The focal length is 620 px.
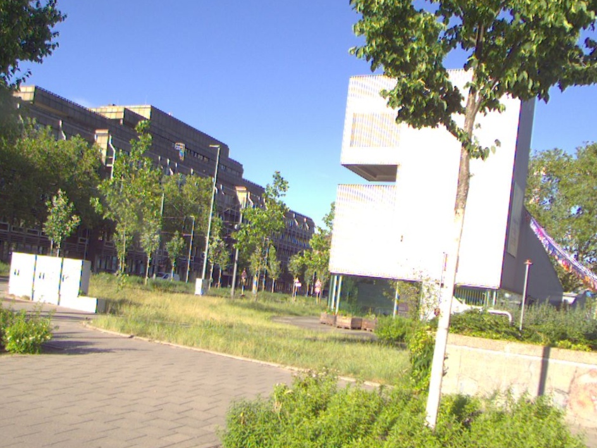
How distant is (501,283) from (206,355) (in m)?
24.6

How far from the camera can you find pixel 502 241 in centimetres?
3168

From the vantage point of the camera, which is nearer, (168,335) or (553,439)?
(553,439)

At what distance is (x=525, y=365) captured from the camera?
8429 mm

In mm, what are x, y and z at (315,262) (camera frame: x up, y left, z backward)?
(-2810, -1199, -46619)

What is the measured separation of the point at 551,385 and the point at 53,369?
6.45m

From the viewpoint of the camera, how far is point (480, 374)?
8666 mm

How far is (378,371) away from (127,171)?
63.1 ft

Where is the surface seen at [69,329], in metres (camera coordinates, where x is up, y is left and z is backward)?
(-1.99, 4.48, -11.85)

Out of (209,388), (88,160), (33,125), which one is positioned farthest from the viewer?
(88,160)

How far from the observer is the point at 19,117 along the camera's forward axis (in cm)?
922

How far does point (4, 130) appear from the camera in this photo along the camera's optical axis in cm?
904

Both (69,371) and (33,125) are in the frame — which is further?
(33,125)

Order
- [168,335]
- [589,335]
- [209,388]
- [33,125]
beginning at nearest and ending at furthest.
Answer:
1. [209,388]
2. [33,125]
3. [168,335]
4. [589,335]

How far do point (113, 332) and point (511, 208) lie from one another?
2544 centimetres

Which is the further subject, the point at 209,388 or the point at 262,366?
the point at 262,366

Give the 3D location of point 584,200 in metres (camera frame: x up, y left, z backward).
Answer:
(2.12, -29.68, -66.96)

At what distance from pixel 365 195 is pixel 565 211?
42.6 m

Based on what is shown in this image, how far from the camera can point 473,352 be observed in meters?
8.76

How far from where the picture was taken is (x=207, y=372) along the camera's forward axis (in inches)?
339

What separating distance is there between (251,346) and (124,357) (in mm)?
2790

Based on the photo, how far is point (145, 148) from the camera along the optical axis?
26.4m

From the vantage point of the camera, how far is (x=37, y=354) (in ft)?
27.5
